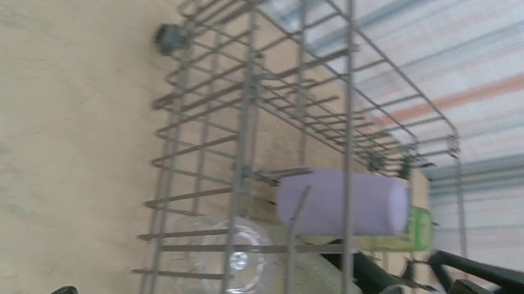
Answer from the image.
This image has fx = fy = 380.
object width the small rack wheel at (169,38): 3 cm
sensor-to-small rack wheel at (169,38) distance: 39 cm
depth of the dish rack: 27 cm
